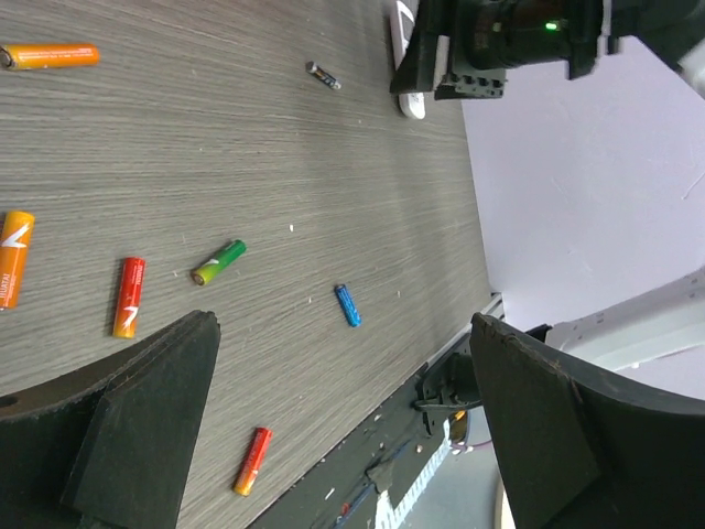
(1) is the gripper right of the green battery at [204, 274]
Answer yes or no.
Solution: yes
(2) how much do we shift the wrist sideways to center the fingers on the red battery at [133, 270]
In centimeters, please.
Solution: The lateral shift required before the jaws line up with the red battery at [133, 270] is 11.3cm to the left.
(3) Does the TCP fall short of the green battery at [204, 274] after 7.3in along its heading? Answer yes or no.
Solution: no
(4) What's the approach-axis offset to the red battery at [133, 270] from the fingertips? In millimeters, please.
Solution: The gripper's remaining advance to be level with the red battery at [133, 270] is 64mm.
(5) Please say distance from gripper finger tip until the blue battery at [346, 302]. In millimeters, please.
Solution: The blue battery at [346, 302] lies roughly 244mm from the fingertips.
